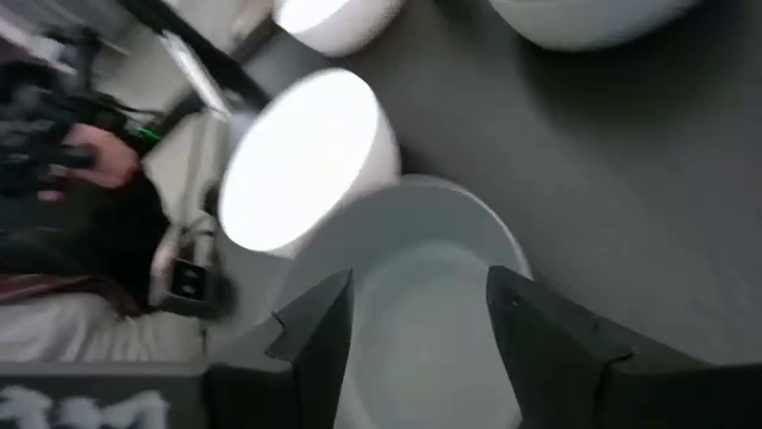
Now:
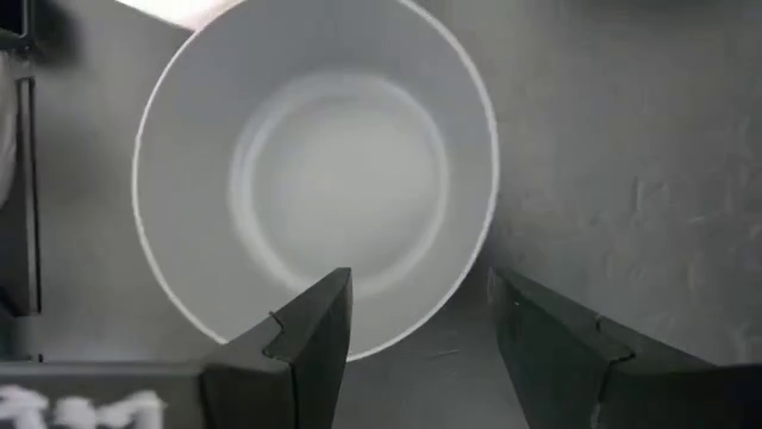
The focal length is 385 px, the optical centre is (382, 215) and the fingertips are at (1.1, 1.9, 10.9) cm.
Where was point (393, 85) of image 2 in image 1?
[454, 246]
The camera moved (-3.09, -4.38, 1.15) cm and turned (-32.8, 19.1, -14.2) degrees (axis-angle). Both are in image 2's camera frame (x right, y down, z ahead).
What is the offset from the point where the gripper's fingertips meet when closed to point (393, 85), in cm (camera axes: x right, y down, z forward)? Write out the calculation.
In image 1: (454, 246)
Lens distortion: small
Corrected for the turn = (454, 246) rotated by (32.8, -19.1, 14.2) degrees = (342, 12)
Shift in y = 12 - 85 = -73 px
Pixels from centre = 12 - 215 = -203 px
Depth = (focal length * move down - pixels from centre * move ahead) / shift = (385 * (-4.38) - (-203) * 1.15) / (-73) = (-1686.3 - (-233.45)) / (-73) = -1452.85 / (-73) = 19.9 cm
Right of the camera = (x - centre x) * depth / focal length = (393 - 382) * 19.9 / 385 = 0.6 cm
Down from the camera = (y - centre y) * depth / focal length = (85 - 215) * 19.9 / 385 = -6.7 cm
From the fingertips = (right, down, depth) - fingertips = (0.6, -6.7, 19.9) - (1.1, 1.9, 10.9) = (-0.5, -8.6, 9.0) cm
Would the fingertips close on that exact spot? no
